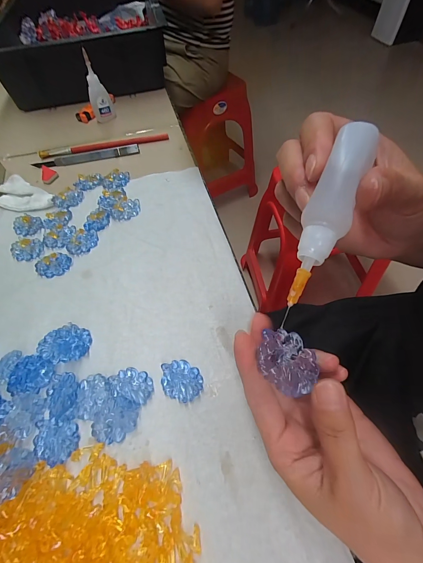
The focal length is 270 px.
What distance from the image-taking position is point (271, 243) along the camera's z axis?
3.745 ft

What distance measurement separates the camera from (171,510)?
0.174m

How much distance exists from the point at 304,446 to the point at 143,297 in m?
0.187

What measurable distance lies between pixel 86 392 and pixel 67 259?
150 mm

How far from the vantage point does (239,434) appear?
0.654ft

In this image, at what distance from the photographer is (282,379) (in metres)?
0.146

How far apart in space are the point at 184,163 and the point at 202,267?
203mm

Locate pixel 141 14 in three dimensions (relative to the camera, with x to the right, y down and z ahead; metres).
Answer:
(-0.167, -0.638, 0.662)

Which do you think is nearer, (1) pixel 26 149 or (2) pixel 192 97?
(1) pixel 26 149

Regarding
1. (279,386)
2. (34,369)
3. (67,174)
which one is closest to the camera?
(279,386)

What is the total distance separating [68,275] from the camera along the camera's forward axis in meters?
0.289

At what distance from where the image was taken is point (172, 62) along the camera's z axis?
0.871m

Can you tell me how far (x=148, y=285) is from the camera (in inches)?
10.88

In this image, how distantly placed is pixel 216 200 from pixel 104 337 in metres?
1.242

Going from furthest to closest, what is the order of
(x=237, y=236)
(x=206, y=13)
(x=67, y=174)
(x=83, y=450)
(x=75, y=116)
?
(x=237, y=236)
(x=206, y=13)
(x=75, y=116)
(x=67, y=174)
(x=83, y=450)

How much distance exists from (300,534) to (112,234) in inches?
12.46

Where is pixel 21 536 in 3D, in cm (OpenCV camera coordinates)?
(-11.9, 16.0, 16.2)

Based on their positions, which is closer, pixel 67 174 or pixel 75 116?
pixel 67 174

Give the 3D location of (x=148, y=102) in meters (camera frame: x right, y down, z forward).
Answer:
(-0.110, -0.311, 0.478)

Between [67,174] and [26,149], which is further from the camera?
[26,149]

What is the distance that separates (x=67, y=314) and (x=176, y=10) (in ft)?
3.040

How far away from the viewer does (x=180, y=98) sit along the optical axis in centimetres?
90.5

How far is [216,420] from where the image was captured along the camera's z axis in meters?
0.206
